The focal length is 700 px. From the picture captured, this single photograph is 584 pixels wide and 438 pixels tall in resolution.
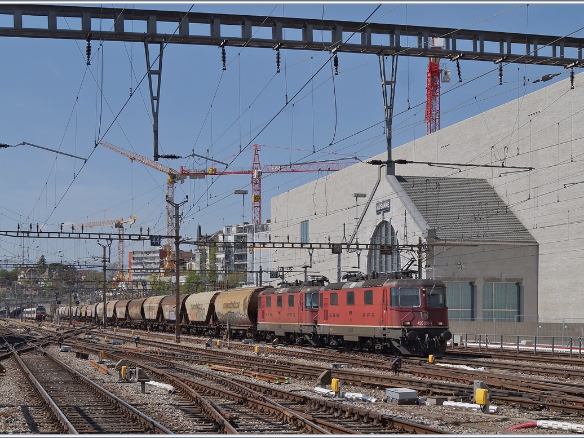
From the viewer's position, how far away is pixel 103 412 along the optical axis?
14.3 metres

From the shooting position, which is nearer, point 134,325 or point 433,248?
point 433,248

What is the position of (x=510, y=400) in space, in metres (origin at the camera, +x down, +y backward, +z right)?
(3.78, -14.69, 4.55)

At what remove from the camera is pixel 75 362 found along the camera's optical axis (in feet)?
94.3

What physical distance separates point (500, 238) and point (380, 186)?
1095cm

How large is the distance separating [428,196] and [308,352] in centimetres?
2485

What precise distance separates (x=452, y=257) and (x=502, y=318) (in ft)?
18.1

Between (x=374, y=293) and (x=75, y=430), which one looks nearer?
(x=75, y=430)

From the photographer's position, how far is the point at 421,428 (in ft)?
36.4

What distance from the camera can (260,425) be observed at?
12458mm

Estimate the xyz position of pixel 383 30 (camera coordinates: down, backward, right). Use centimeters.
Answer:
(-443, -1658, 214)

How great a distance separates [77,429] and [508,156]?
43550 millimetres

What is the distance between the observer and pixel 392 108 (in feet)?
67.5

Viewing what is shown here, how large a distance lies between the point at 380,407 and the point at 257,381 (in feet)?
19.6

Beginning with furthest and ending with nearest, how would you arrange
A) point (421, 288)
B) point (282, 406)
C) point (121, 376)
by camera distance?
point (421, 288) > point (121, 376) > point (282, 406)

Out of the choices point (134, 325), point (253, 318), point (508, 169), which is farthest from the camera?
point (134, 325)

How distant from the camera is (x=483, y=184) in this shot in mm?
54972

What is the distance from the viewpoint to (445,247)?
160 ft

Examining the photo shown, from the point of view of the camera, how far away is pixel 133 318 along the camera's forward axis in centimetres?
7002

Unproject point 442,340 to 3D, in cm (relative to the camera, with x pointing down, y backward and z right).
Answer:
(481, -2780, 595)

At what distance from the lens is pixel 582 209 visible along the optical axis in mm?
43146

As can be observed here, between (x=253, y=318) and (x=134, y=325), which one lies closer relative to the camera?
(x=253, y=318)

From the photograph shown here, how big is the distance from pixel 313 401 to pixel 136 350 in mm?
21074
